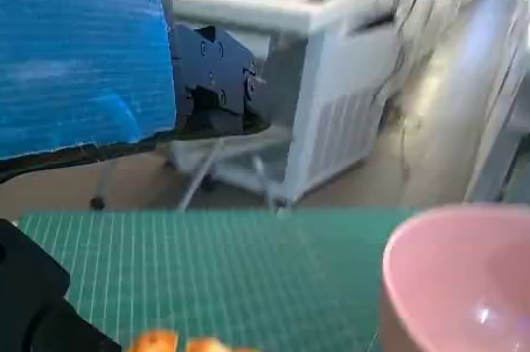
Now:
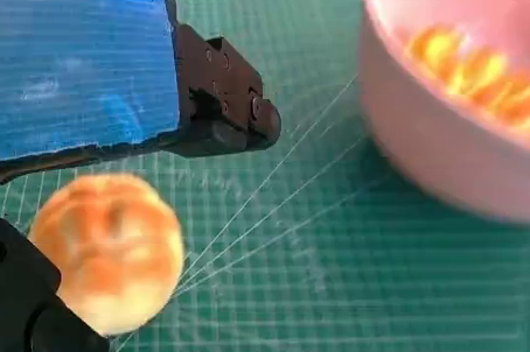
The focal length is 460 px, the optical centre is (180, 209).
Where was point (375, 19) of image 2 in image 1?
[405, 327]
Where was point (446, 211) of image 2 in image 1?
out of view
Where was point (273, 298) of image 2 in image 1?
out of view
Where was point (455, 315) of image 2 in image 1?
out of view
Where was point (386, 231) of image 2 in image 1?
out of view
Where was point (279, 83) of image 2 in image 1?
out of view
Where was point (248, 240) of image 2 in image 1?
out of view
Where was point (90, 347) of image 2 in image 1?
on the gripper
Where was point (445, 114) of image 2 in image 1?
out of view
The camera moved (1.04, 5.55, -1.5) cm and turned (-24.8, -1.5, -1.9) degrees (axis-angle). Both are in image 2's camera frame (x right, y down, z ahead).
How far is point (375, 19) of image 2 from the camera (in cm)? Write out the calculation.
In image 1: (405, 327)
Lens distortion: small
With the camera's turn undone = (405, 327) rotated by (24.8, 1.5, 1.9) degrees = (415, 132)
Shift in y = 132 - 19 = 113 px
Pixels from centre = 132 - 209 = -77 px
Depth = (focal length · move down - pixels from centre · move ahead) / shift = (460 · 5.55 - (-77) · (-1.5)) / 113 = (2553 - 115.5) / 113 = 2437.5 / 113 = 21.6 cm
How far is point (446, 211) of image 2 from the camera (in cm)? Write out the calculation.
In image 1: out of view, so can't triangulate
Estimated depth ≈ 27.0 cm
